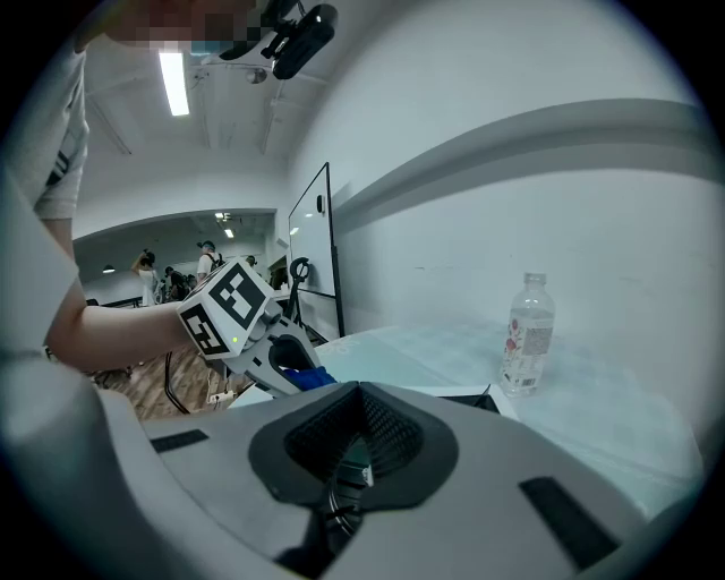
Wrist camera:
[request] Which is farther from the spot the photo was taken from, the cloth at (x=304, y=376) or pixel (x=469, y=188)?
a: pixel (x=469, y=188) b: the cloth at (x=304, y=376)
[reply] a
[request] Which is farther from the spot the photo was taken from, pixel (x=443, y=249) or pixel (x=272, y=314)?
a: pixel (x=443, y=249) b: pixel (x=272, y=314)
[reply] a
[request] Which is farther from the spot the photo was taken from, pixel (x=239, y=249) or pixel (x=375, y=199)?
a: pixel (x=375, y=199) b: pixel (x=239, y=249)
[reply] b
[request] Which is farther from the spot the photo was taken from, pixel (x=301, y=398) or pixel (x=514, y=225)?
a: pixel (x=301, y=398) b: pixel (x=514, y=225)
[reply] b
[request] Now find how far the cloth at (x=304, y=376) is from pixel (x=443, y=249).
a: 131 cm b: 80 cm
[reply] b
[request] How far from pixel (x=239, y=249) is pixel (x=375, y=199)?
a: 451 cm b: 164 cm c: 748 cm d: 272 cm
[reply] a
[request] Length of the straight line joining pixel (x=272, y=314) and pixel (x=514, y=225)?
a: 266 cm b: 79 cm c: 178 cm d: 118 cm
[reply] b
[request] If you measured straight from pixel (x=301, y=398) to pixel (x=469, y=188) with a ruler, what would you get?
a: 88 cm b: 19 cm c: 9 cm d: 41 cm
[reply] a
